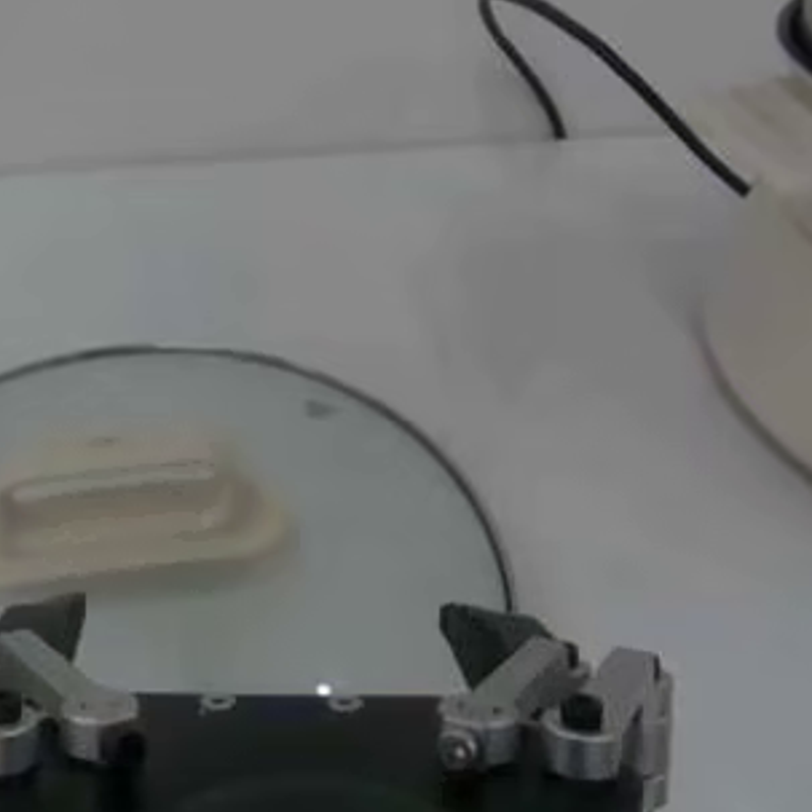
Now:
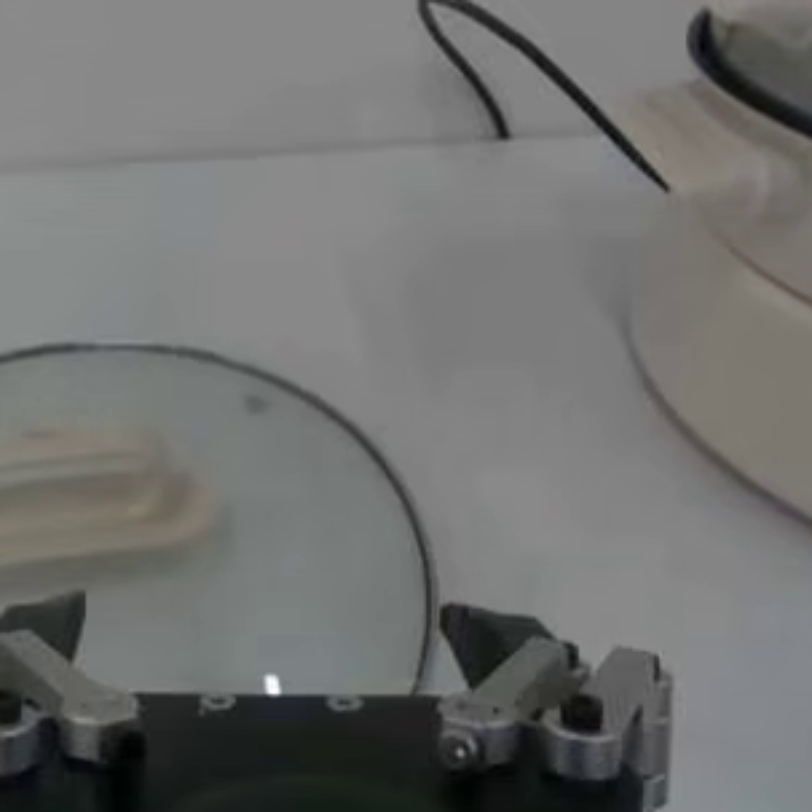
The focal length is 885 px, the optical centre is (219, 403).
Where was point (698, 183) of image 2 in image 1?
[803, 181]
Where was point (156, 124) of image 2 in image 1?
[207, 125]
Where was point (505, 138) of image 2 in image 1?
[562, 137]
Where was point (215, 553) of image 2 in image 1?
[283, 564]
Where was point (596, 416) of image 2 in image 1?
[673, 425]
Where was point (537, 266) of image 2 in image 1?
[603, 269]
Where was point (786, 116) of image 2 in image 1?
out of view
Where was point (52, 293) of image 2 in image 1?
[105, 295]
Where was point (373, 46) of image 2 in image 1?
[430, 44]
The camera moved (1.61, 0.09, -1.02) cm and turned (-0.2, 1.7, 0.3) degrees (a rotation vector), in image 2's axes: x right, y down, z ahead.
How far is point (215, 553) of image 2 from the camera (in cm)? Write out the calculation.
In image 1: (283, 564)
Lens distortion: small
Corrected for the turn = (283, 564) rotated by (0.2, -1.7, -0.3) degrees = (257, 560)
Disparity in x = 257 - 215 = 42 px
Pixels from centre = 257 - 219 = 38 px
Depth = (focal length * move right - pixels from centre * move ahead) / disparity = (885 * 1.61 - 38 * (-1.02)) / 42 = (1424.85 - (-38.76)) / 42 = 1463.61 / 42 = 34.8 cm
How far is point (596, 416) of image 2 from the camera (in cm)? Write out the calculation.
In image 1: (673, 425)
Lens distortion: small
Corrected for the turn = (673, 425) rotated by (0.2, -1.7, -0.3) degrees = (640, 419)
Disparity in x = 640 - 596 = 44 px
Pixels from centre = 640 - 219 = 421 px
Depth = (focal length * move right - pixels from centre * move ahead) / disparity = (885 * 1.61 - 421 * (-1.02)) / 44 = (1424.85 - (-429.42)) / 44 = 1854.27 / 44 = 42.1 cm
